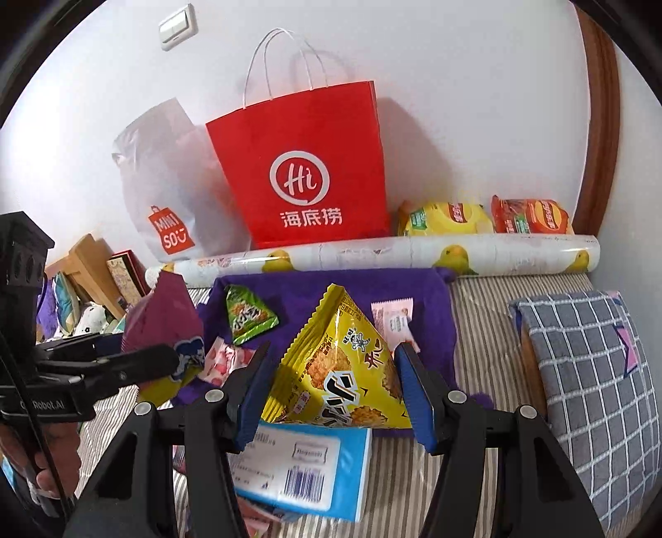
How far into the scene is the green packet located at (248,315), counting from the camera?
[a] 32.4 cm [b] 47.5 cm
a
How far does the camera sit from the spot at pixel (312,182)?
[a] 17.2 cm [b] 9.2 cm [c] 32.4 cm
c
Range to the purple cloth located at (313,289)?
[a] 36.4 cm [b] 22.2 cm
a
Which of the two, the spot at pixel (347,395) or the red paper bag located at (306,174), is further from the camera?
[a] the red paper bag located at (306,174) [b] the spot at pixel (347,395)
a
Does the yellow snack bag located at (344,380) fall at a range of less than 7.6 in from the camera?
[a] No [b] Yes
b
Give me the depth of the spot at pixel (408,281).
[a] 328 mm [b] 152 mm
a
